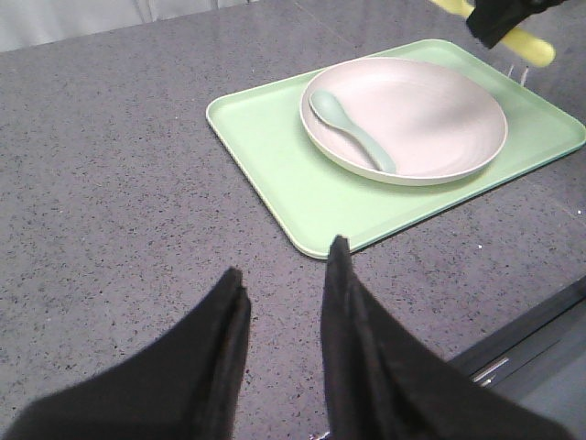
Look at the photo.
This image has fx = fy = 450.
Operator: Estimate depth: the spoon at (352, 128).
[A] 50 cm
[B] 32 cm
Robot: [A]
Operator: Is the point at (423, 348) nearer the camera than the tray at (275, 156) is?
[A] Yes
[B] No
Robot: [A]
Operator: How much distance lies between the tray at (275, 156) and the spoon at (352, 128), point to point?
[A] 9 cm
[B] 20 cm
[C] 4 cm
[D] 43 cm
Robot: [A]
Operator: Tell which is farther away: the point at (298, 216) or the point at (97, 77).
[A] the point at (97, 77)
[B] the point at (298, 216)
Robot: [A]
